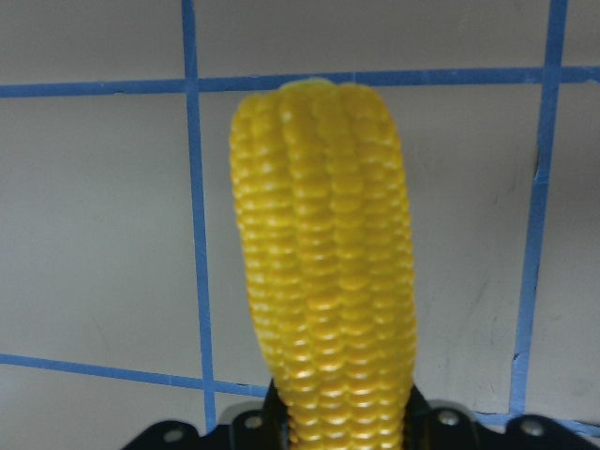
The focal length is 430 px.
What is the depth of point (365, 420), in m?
0.116
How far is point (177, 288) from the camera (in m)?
0.350
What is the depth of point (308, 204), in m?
0.105
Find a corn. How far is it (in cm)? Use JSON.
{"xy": [317, 169], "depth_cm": 10.4}
